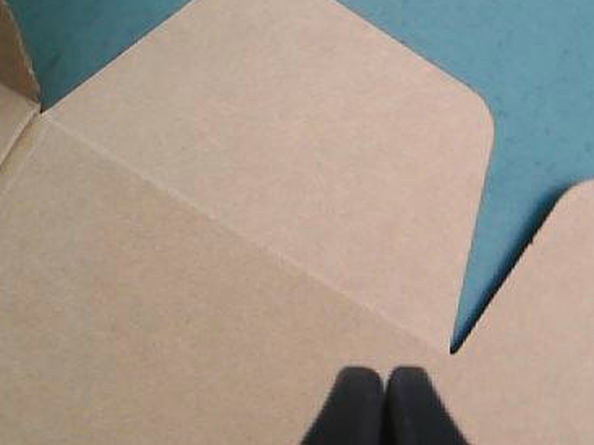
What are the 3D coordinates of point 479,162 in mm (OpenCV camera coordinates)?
(76, -25, 327)

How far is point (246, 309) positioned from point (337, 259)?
0.04 metres

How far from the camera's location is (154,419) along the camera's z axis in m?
0.31

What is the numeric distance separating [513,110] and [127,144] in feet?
0.52

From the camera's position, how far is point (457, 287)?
12.74 inches

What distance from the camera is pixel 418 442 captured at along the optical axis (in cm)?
9.4

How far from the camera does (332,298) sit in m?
0.32

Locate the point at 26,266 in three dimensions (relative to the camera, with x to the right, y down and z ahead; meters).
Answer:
(-0.098, 0.016, 0.305)

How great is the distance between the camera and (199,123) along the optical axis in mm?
314

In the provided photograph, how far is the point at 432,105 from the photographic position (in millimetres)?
325

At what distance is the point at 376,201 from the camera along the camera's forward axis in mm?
322

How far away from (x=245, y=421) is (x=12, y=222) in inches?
4.47

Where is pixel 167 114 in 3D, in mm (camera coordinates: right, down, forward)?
(-49, -42, 313)

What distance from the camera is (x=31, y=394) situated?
0.994 feet

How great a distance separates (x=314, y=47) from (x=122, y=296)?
12.2 cm

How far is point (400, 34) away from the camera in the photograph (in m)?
0.33

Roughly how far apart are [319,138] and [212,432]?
12.1 centimetres
